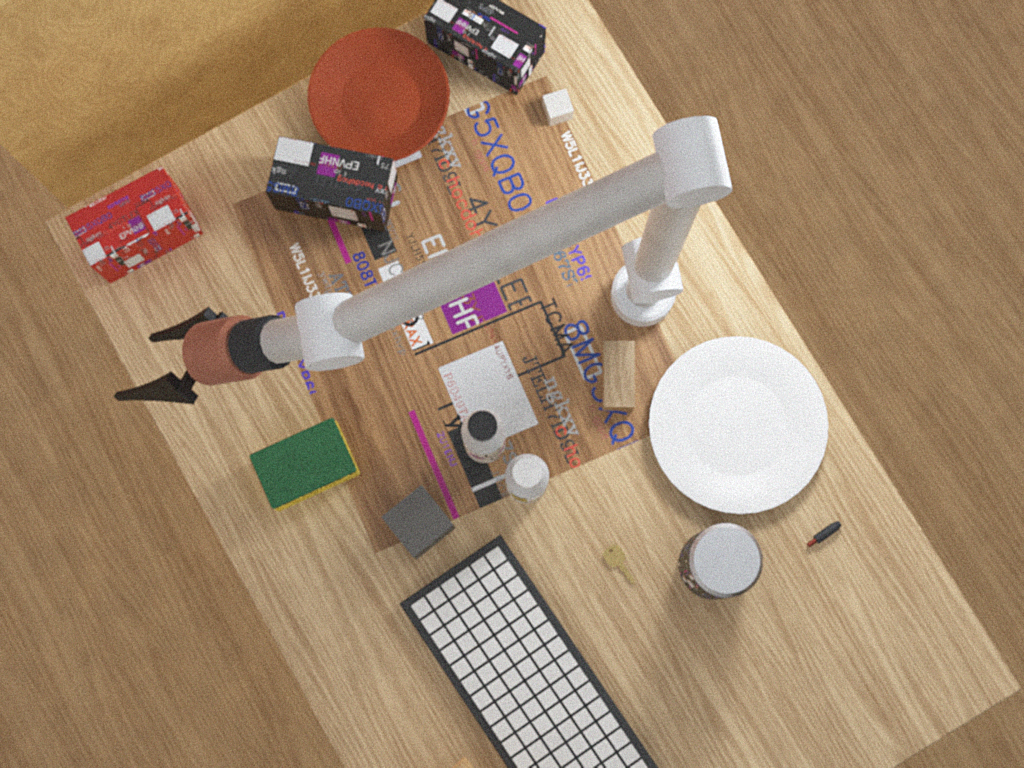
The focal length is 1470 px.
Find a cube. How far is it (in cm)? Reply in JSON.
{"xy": [557, 107], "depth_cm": 163.4}
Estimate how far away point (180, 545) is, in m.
2.51
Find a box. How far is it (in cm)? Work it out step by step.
Pixel: (332, 183)
Opposite edges: (270, 171), (393, 195)
Span in the image = √((393 - 270)² + (195 - 171)²) = 125 px
Physical span ≈ 13.4 cm
Distance from the camera = focal length × physical span / span in the image = 1470 × 13.4 / 125 = 157.6 cm
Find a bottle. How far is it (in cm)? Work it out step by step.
Pixel: (484, 436)
Opposite edges: (463, 438), (504, 434)
Span in the image = √((504 - 463)² + (438 - 434)²) = 41 px
Physical span ≈ 4.2 cm
Distance from the camera = focal length × physical span / span in the image = 1470 × 4.2 / 41 = 150.6 cm
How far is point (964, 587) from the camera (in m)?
2.49
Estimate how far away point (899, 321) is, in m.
2.57
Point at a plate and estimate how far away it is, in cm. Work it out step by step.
Pixel: (738, 425)
Opposite edges: (675, 362), (801, 488)
Span in the image = √((801 - 675)² + (488 - 362)²) = 178 px
Physical span ≈ 19.0 cm
Distance from the camera = focal length × physical span / span in the image = 1470 × 19.0 / 178 = 156.9 cm
